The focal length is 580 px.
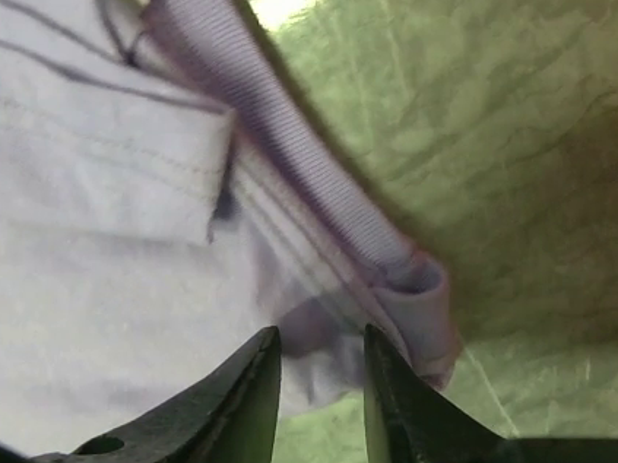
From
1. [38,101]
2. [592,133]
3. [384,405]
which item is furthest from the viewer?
[38,101]

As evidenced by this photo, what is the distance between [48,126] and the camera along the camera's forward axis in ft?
0.475

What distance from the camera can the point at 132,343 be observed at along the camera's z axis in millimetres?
177

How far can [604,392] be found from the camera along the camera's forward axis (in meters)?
0.144

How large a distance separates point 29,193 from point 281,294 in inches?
2.78

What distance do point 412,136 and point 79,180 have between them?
0.084m

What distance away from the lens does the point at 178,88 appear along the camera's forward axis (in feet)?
0.434

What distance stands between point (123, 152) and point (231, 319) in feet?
0.176

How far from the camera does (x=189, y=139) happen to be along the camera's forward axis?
13.3 cm

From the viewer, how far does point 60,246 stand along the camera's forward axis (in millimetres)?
167

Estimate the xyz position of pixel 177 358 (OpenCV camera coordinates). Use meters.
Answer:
(-0.040, 0.039, 0.175)

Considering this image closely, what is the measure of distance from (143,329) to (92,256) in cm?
2.6

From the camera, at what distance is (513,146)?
0.420 ft

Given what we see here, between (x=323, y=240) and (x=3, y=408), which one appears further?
(x=3, y=408)

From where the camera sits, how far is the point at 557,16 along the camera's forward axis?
0.381 ft

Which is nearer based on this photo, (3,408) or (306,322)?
(306,322)

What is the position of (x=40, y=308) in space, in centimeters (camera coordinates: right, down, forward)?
(-8.3, 2.4, 18.0)

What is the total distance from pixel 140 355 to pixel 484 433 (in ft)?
0.413

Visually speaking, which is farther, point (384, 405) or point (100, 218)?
point (100, 218)

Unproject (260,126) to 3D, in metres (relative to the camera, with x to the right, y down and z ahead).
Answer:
(-0.011, -0.025, 0.139)

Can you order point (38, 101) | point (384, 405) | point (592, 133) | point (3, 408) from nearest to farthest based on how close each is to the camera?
point (384, 405) < point (592, 133) < point (38, 101) < point (3, 408)

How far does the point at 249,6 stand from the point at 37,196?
74mm

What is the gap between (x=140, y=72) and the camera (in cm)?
13.3
